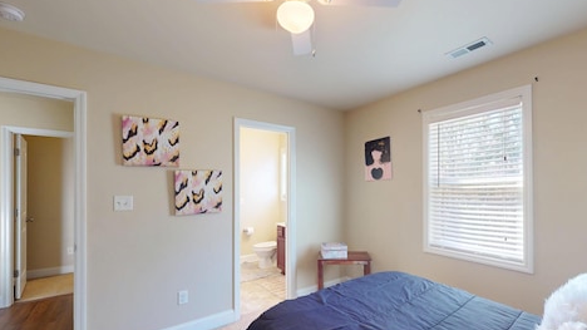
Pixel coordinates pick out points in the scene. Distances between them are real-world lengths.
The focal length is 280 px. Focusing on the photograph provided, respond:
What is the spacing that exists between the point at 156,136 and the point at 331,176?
6.85ft

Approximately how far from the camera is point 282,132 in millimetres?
3425

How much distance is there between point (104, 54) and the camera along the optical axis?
2472 millimetres

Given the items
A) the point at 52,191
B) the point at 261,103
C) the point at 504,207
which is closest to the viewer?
the point at 504,207

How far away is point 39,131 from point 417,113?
14.7ft

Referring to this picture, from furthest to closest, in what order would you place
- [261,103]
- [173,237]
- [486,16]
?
[261,103] > [173,237] > [486,16]

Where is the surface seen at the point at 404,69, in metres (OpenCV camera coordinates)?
(1.03, -0.85, 2.56)

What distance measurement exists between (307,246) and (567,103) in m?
2.77

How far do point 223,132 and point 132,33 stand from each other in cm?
108

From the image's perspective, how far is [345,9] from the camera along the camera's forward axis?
178cm

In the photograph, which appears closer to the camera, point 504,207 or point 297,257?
point 504,207

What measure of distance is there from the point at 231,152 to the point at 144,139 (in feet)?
2.50

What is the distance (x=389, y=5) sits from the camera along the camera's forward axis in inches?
56.6

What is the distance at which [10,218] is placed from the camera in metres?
3.51

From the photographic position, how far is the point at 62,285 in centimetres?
410

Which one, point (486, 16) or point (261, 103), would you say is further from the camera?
point (261, 103)

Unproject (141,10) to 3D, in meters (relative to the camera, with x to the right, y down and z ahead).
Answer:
(-0.91, -0.92, 1.90)

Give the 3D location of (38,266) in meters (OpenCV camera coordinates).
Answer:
(-3.80, 1.56, 4.51)

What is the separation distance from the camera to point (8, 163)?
11.7 feet

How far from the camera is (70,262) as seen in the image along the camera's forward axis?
186 inches

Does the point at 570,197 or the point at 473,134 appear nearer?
the point at 570,197

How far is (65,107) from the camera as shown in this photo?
401 centimetres

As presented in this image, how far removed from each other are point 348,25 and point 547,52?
1513 mm
